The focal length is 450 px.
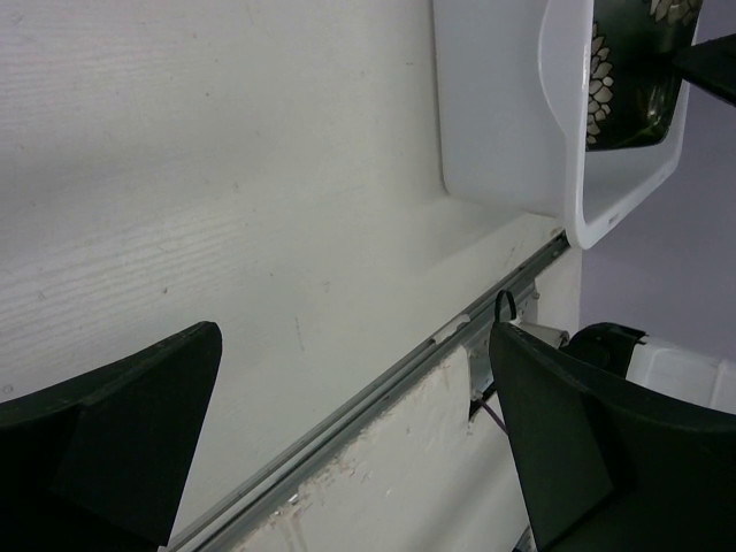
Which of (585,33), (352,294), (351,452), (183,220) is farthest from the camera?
(351,452)

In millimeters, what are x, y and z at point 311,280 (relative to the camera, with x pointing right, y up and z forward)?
(-46, 1, 345)

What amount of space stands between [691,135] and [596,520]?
747 mm

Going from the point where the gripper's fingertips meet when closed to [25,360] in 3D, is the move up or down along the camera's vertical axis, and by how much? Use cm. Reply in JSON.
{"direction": "down", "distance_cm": 2.2}

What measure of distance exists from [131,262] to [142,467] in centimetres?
17.1

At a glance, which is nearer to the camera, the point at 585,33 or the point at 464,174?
the point at 585,33

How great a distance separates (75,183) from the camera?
21.6 centimetres

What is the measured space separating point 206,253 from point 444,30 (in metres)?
0.281

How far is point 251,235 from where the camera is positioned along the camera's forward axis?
0.978 ft

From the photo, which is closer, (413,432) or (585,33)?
(585,33)

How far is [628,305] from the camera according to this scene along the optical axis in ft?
2.607

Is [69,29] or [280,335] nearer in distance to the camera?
[69,29]

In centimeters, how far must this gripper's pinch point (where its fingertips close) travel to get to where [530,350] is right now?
5.8

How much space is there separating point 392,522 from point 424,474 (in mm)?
65

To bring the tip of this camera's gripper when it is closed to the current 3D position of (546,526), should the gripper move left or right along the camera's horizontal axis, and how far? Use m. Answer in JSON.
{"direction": "right", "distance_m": 0.047}

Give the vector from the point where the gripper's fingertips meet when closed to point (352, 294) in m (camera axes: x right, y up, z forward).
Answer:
(-0.010, 0.005, 0.234)

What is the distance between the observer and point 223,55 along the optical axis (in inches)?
10.32

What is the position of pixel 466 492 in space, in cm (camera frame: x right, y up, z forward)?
(13.3, -29.6, 62.7)

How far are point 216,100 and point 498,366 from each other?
0.224 meters

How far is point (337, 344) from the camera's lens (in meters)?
0.380

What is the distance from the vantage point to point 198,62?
25.2 cm

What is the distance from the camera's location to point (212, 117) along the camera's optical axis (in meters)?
0.264

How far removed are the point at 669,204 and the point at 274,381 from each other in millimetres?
676

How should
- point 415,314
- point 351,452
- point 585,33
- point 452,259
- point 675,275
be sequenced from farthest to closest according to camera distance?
point 675,275 > point 452,259 > point 415,314 > point 351,452 > point 585,33

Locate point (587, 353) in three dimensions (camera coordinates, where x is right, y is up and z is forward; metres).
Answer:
(0.248, -0.083, 0.513)

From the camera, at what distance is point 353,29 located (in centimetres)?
33.2

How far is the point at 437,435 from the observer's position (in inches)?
20.82
